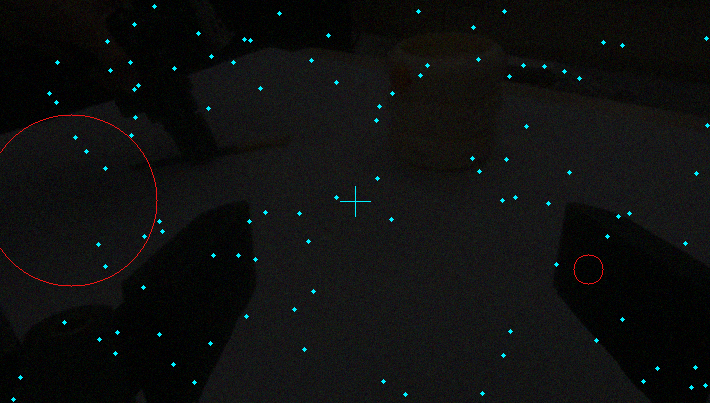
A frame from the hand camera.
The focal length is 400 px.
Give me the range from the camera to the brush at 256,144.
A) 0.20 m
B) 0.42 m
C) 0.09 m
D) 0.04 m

B

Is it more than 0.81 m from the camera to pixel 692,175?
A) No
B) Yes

A

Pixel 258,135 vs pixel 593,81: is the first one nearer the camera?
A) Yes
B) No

A

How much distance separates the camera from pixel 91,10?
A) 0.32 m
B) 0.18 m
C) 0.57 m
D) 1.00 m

A

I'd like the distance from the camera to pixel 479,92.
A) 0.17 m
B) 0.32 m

B

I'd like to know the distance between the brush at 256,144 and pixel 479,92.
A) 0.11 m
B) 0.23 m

B

